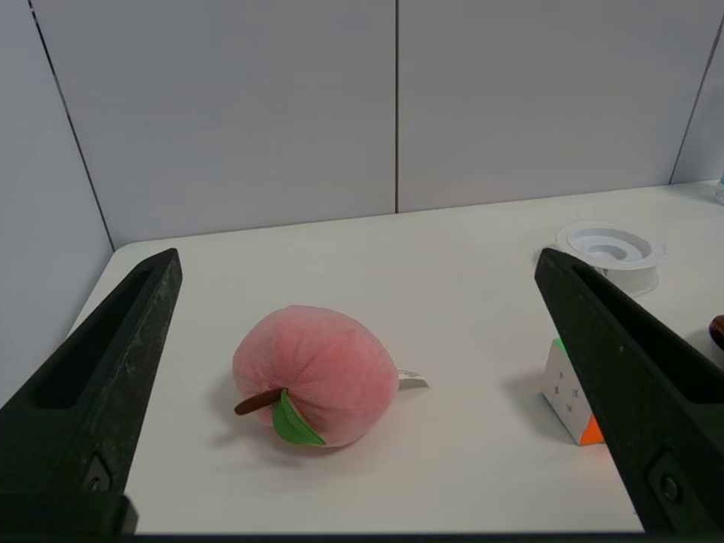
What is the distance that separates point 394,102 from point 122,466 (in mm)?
595

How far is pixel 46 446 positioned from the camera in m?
0.063

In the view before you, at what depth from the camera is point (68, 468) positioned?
0.205 ft

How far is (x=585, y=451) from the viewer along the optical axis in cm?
35.0

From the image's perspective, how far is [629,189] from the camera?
28.75 inches

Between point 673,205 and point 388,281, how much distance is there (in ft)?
1.357

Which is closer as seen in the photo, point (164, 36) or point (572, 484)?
point (572, 484)

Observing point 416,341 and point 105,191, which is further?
point 105,191

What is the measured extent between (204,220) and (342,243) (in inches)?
7.77

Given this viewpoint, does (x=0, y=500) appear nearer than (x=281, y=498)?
Yes

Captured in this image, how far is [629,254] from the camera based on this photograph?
529 millimetres

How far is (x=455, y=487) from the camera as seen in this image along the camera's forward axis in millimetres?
329

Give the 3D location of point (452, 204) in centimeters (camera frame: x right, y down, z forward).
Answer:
(12.7, -9.6, 70.8)

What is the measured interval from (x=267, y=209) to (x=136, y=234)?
0.620ft

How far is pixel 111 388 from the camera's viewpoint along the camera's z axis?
0.076m

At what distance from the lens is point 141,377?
3.55 inches

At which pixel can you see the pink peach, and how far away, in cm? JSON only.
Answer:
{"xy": [314, 374], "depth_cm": 32.2}

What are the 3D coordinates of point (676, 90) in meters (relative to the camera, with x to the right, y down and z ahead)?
(0.406, -0.235, 0.666)
